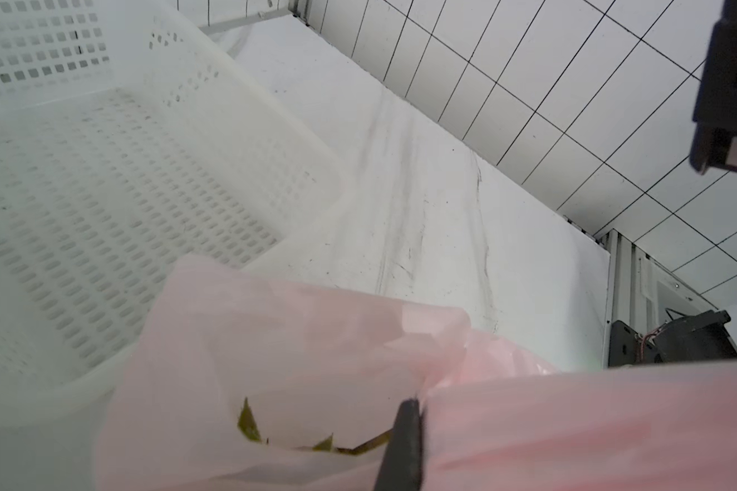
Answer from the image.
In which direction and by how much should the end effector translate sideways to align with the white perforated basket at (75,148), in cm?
left 31.7
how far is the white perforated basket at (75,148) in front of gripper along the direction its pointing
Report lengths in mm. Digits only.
275
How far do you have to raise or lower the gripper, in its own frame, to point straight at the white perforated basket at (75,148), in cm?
down 2.7
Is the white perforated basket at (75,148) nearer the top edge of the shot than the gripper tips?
yes
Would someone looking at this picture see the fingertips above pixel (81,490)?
yes
